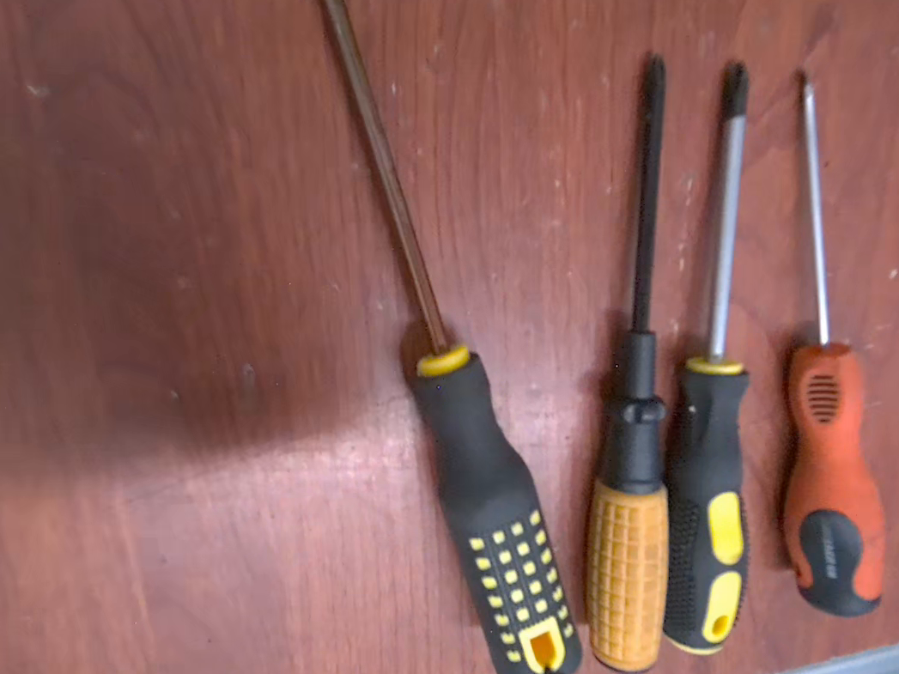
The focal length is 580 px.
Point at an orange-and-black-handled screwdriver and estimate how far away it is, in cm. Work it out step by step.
Position in the image: (630, 494)
Opposite edges: (623, 670), (649, 61)
Apparent span = √((649 - 623)² + (670 - 61)²) = 610 px
Actual span ≈ 16.4 cm
Distance = focal length × actual span / apparent span = 580 × 16.4 / 610 = 15.6 cm
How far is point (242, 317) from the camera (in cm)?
14.7
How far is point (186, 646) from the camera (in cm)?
16.7
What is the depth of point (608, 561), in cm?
17.3
